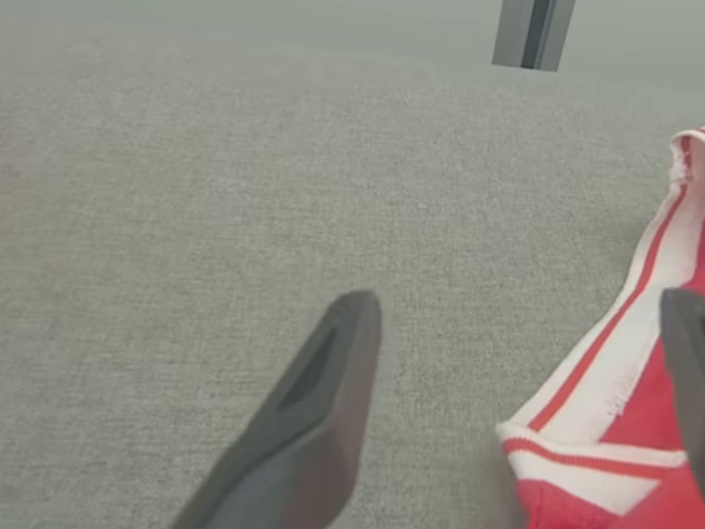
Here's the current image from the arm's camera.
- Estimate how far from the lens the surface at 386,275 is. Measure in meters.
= 0.235
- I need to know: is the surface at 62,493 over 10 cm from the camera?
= Yes.
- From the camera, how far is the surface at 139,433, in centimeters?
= 18.9
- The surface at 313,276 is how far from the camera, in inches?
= 9.2
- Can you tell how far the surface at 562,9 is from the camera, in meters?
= 0.666
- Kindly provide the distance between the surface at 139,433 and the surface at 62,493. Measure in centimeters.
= 2.0
